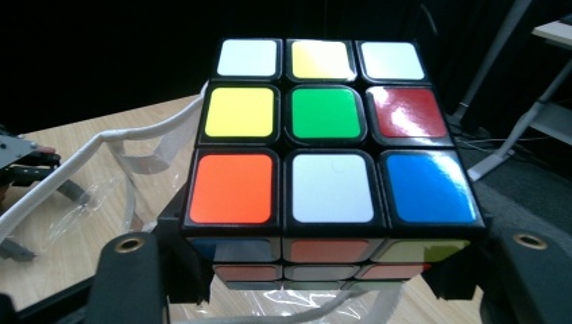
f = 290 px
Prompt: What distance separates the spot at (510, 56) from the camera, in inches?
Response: 60.5 in

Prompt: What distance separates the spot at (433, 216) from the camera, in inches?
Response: 2.5 in

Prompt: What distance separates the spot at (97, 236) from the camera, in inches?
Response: 14.1 in

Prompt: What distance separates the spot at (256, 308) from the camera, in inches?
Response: 12.4 in

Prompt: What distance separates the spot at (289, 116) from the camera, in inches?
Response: 3.0 in

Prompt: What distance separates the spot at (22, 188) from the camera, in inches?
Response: 15.7 in

